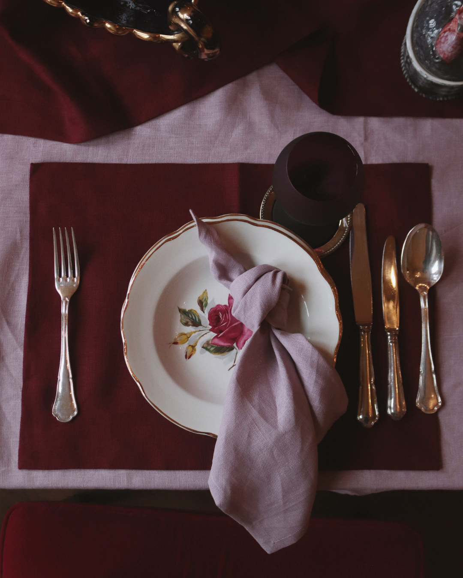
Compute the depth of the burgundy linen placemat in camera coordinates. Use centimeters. Roughly 59.6 cm
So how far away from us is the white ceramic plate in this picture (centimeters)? Roughly 56.9 cm
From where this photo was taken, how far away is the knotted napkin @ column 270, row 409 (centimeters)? Roughly 52.0 cm
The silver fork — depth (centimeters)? Roughly 58.7 cm
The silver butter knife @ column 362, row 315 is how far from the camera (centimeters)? Roughly 57.0 cm
